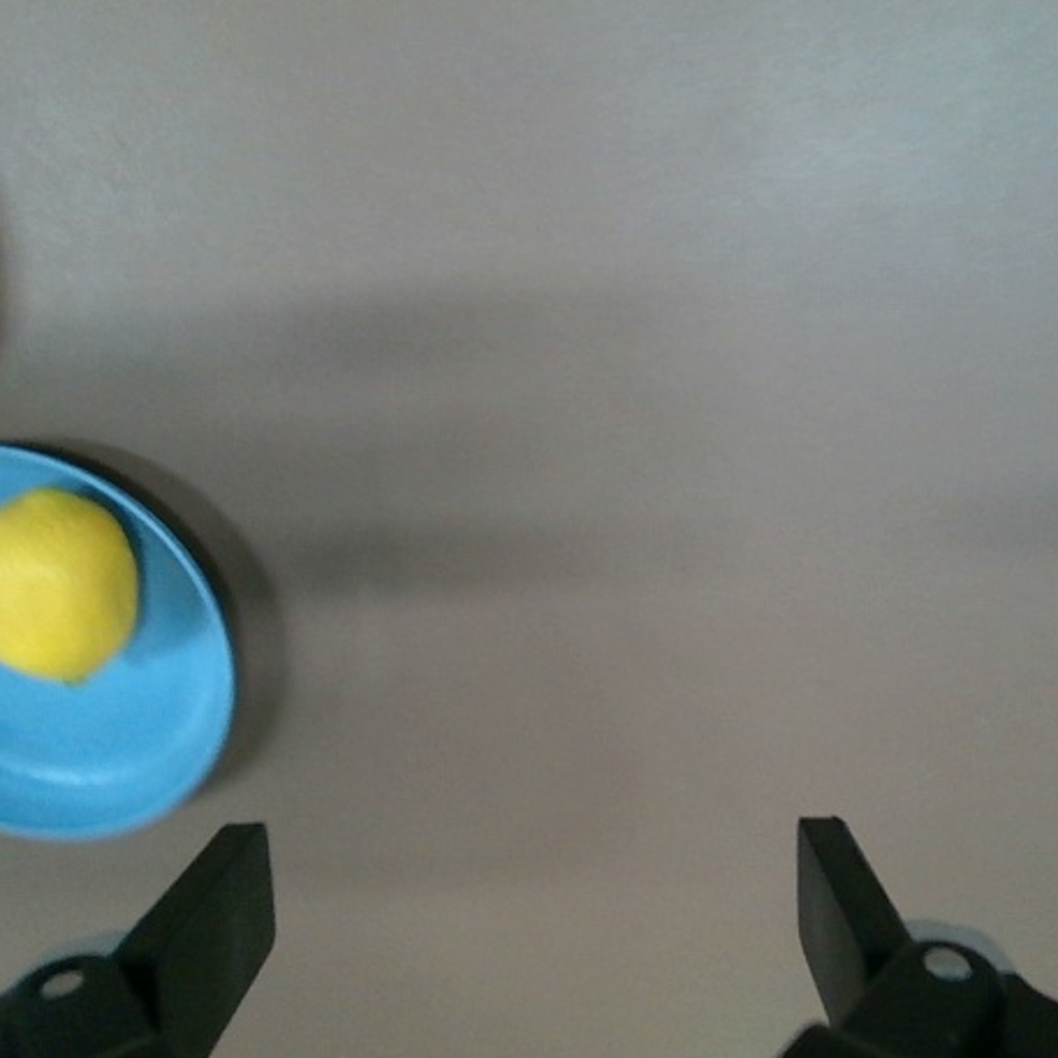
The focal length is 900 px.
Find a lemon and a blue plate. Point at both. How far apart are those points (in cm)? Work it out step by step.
Lemon: at (49, 584), depth ≈ 36.1 cm
Blue plate: at (130, 758), depth ≈ 42.9 cm
Gap across the image ≈ 9.0 cm
Depth gap = 42.9 − 36.1 = 6.8 cm
Distance = √(gap across the image² + depth gap²) = √(9.0² + 6.8²) = 11.3 cm
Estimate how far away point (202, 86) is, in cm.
35.4
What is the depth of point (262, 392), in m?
0.389
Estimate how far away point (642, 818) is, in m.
0.439
